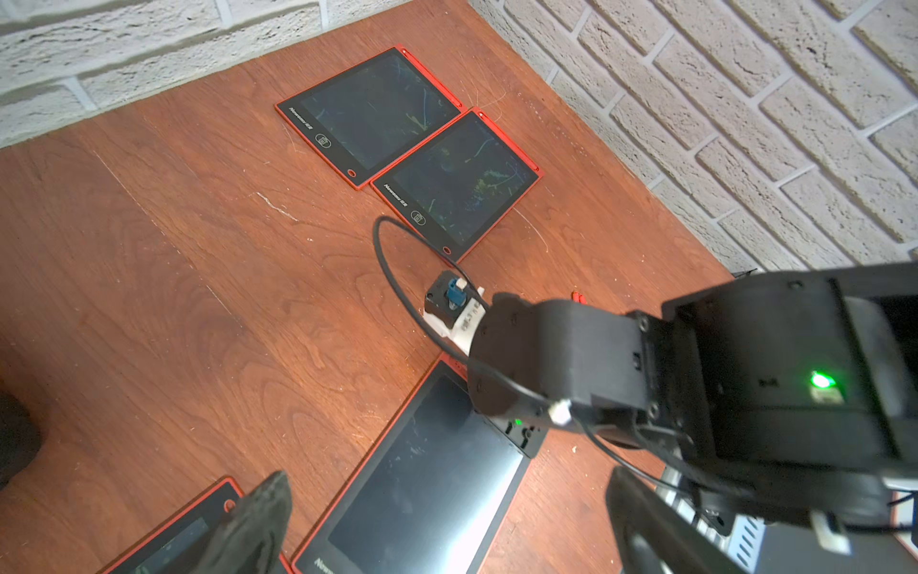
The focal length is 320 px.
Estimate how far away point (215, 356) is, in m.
0.293
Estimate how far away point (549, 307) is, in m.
0.146
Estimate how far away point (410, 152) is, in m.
0.423
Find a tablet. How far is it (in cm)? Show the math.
Pixel: (377, 108)
Edges: (344, 71), (404, 154)
Size in pixels = √((404 − 344)² + (154 − 71)²) = 102 px
Physical size ≈ 14.0 cm
Distance from the camera = focal length × physical size ÷ size in pixels = 320 × 14.0 ÷ 102 = 43.9 cm
